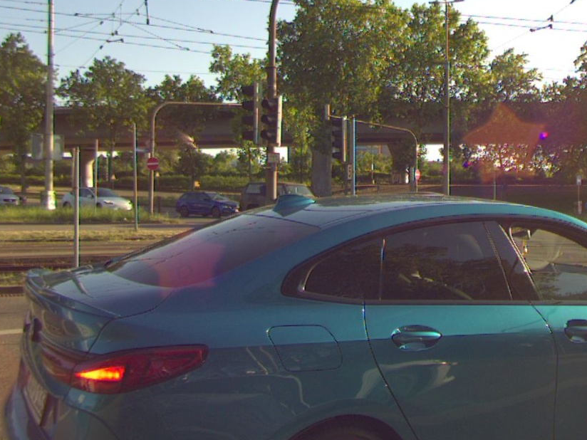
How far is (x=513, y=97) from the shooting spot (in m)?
74.0

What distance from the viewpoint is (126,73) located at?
78985mm

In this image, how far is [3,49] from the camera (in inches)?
2924

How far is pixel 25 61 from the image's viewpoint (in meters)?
72.6

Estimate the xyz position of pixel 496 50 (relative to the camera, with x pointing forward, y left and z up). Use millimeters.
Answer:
(75038, -22640, 18130)

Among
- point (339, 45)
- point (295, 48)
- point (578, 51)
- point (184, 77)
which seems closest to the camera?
point (339, 45)

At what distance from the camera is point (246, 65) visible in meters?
53.9

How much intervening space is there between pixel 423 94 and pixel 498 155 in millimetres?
18583

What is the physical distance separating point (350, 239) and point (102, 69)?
77319mm

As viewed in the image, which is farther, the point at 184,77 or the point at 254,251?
the point at 184,77

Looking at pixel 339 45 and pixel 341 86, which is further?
pixel 341 86

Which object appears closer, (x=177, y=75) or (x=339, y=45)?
(x=339, y=45)

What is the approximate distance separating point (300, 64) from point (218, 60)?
719cm

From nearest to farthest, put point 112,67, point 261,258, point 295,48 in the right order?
point 261,258, point 295,48, point 112,67

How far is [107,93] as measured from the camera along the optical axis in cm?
7553

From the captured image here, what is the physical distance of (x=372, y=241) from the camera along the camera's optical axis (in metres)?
2.87

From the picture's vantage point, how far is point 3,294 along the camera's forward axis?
9.94m

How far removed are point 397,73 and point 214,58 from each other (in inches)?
572

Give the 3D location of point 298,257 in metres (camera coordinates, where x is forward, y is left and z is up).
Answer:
(2.65, -0.02, -0.13)

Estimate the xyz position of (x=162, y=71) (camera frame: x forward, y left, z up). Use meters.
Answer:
(61.06, 10.93, 12.20)

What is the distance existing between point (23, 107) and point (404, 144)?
141ft

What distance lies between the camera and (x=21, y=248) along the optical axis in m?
16.8

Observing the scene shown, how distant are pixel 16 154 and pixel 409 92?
133 ft
